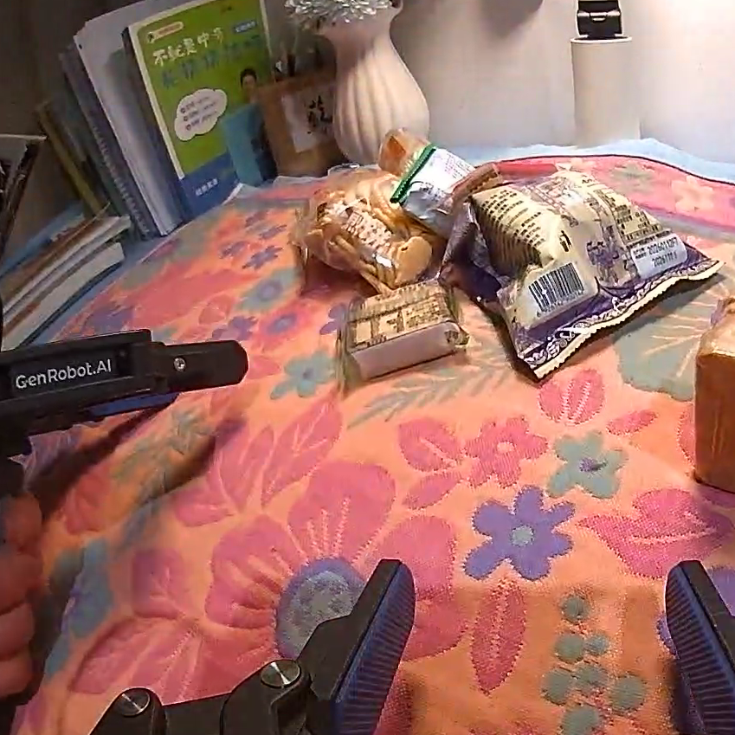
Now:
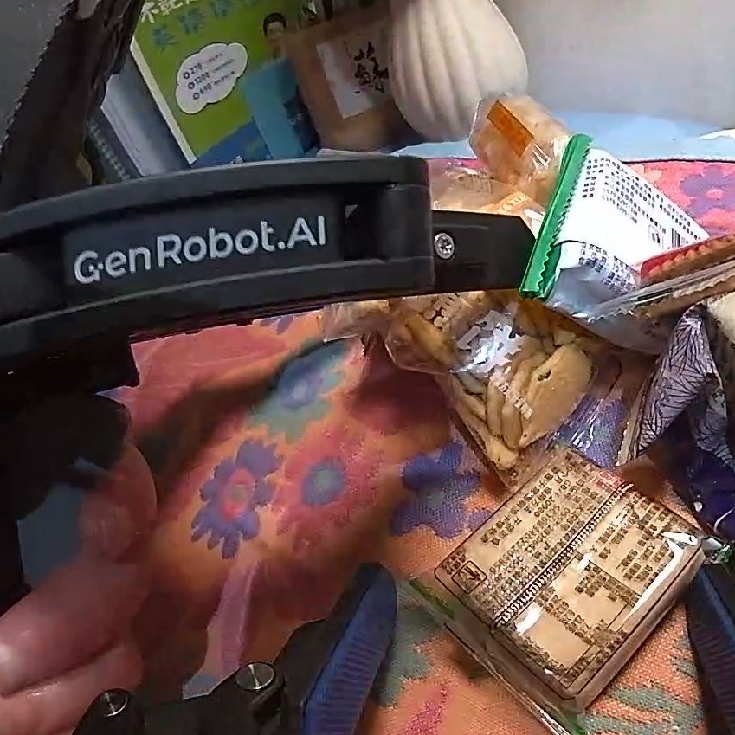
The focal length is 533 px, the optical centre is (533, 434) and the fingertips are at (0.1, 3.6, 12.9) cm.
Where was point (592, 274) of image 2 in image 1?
[426, 195]
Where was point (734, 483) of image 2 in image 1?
[495, 281]
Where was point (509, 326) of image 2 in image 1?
[384, 226]
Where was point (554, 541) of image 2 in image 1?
[392, 307]
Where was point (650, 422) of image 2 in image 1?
[447, 254]
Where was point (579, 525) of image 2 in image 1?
[407, 299]
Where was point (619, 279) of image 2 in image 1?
[439, 196]
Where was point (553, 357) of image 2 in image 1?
[409, 240]
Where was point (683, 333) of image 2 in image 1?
[462, 209]
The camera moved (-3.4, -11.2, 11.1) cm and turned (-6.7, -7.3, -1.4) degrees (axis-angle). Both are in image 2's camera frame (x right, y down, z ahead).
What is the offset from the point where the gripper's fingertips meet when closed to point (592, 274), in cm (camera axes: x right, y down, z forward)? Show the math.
Match in image 1: (426, 195)
Lens distortion: too large to triangulate
Estimated depth ≈ 12.5 cm
Right of the camera = (x - centre x) · depth / focal length = (592 - 533) · 12.5 / 533 = 1.4 cm
Down from the camera = (y - centre y) · depth / focal length = (274 - 434) · 12.5 / 533 = -3.8 cm
From the fingertips = (right, down, depth) - fingertips = (1.4, -3.8, 12.5) - (0.1, 3.6, 12.9) = (1.3, -7.4, -0.4) cm
Between the fingers? no
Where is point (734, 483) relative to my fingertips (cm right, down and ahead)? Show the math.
Match in image 1: (495, 281)
Lens distortion: small
With the camera's turn undone = (495, 281) rotated by (6.7, 7.3, 1.4) degrees = (568, 211)
Parallax in y = 211 - 483 = -272 px
Pixels from centre = 211 - 434 = -223 px
Depth = (focal length · move down - pixels from centre · move ahead) / parallax = (533 · (-11.2) - (-223) · 11.1) / (-272) = (-5969.6 - (-2475.3)) / (-272) = -3494.3 / (-272) = 12.8 cm
Right of the camera ≈ 5.1 cm
Down from the camera ≈ 1.2 cm
From the fingertips = (right, down, depth) - fingertips = (5.1, 1.2, 12.8) - (0.1, 3.6, 12.9) = (5.0, -2.4, -0.1) cm
Between the fingers? no
